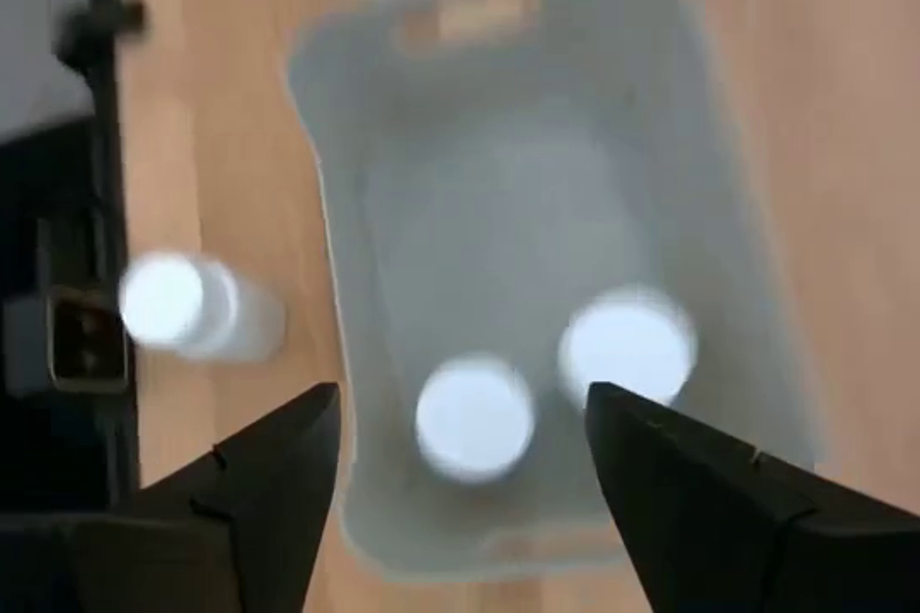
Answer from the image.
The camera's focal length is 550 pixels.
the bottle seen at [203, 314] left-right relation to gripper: Left
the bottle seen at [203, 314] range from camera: 20.3 centimetres
